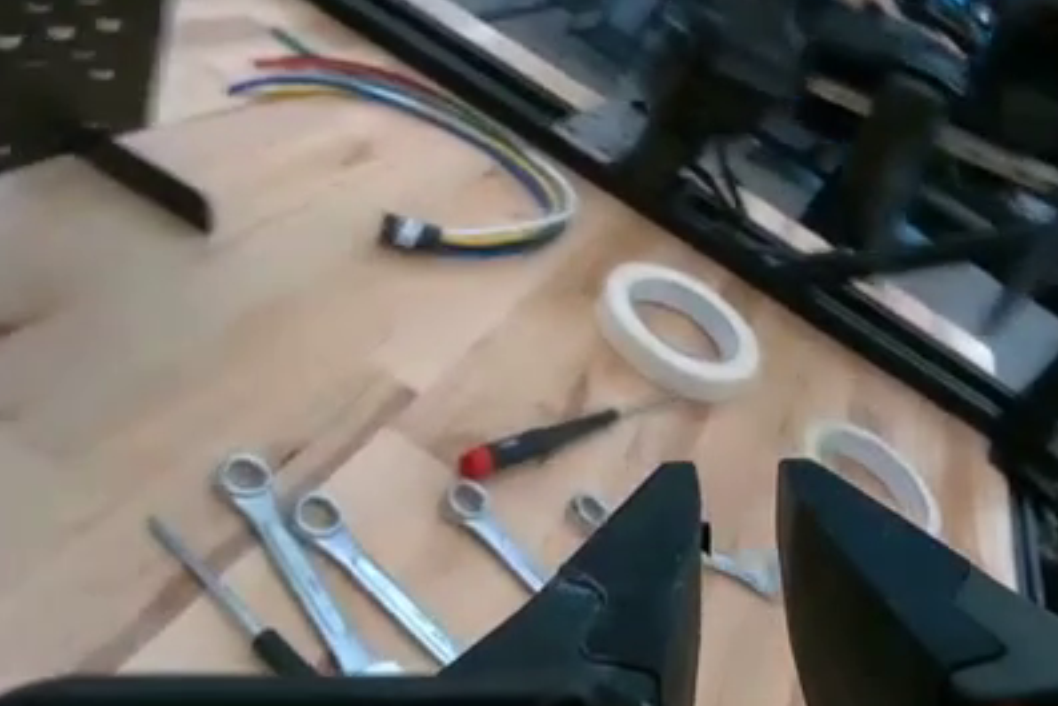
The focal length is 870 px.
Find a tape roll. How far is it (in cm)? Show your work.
Pixel: (694, 376)
Edges: (614, 269), (737, 392)
Size in the image = sqrt((737 - 614)^2 + (392 - 269)^2) = 174 px
True size: about 11.4 cm
Depth = focal length * true size / size in the image = 870 * 11.4 / 174 = 57.0 cm
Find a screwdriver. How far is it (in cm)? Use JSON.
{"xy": [273, 651], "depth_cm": 29.0}
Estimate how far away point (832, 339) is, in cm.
69.2
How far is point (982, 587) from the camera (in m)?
0.071
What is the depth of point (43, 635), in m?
0.263
